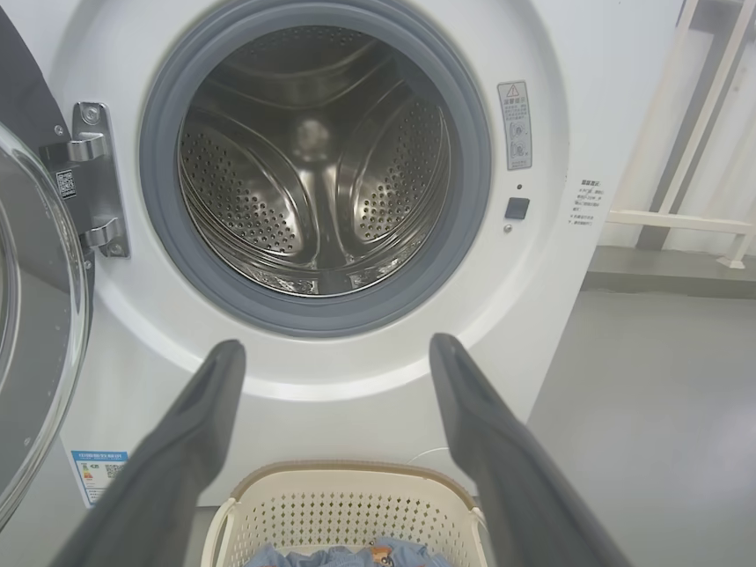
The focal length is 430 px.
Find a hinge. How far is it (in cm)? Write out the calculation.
Position in the image: (77, 158)
Endpoints: (72, 120), (91, 247)
Size in the image = √((91 − 72)² + (247 − 120)²) = 128 px
Real size ≈ 10.9 cm
Depth = focal length × real size / size in the image = 430 × 10.9 / 128 = 36.6 cm
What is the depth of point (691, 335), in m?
1.24
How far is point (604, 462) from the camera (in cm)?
78.1
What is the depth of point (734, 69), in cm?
125.8
